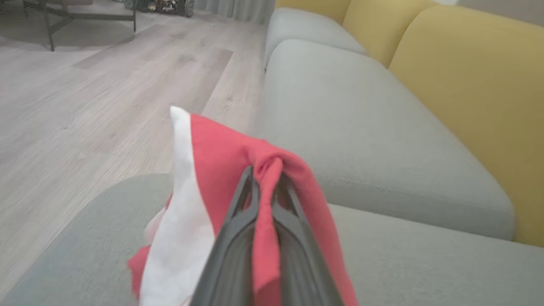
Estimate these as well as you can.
Looking at pixel [511, 84] and pixel [307, 150], the camera sits closer to pixel [307, 150].
The depth gap between pixel [119, 150] and the farther pixel [231, 70] is 0.888 m.
The direct distance between pixel [258, 108] and pixel [276, 78] works out to 0.484 m.
The depth at pixel [258, 108] is 1.460 m.
Comparing how far pixel [276, 78] and pixel [420, 262] are from the camera, the nearer is pixel [420, 262].
